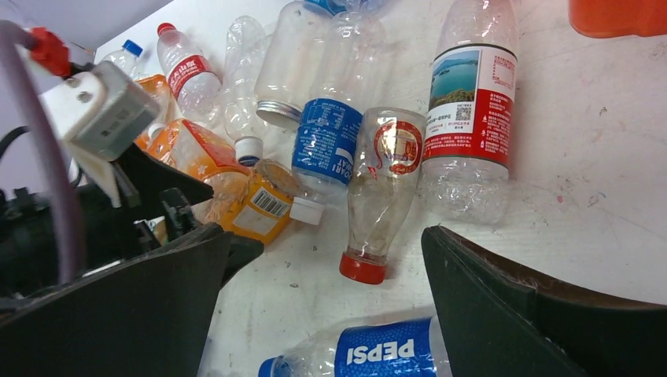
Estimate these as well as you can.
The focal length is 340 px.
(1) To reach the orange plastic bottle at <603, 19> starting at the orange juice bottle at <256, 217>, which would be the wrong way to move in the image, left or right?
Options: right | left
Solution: left
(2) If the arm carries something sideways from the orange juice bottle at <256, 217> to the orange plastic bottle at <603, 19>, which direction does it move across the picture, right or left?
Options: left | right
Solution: right
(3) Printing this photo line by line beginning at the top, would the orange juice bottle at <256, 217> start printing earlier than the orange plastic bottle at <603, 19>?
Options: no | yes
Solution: no
